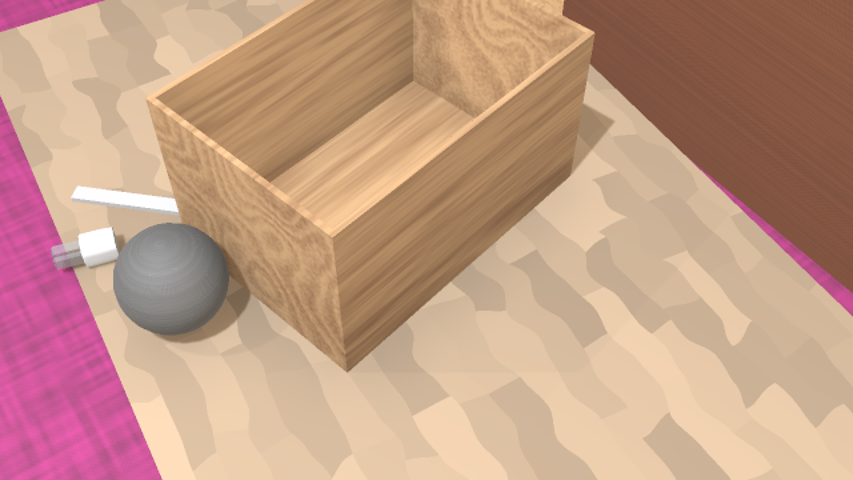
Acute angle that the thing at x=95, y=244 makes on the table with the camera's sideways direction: 20 deg
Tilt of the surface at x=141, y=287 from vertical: 41 deg
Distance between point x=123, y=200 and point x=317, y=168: 0.113 m
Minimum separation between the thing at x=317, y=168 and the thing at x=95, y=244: 0.037 m
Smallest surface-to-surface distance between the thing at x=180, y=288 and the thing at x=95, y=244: 0.026 m
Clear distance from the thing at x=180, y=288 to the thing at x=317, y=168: 0.004 m
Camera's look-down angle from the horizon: 50 deg
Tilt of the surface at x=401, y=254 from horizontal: 90 deg
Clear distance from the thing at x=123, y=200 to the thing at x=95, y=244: 0.024 m
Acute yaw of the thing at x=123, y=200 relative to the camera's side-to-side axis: 10 deg
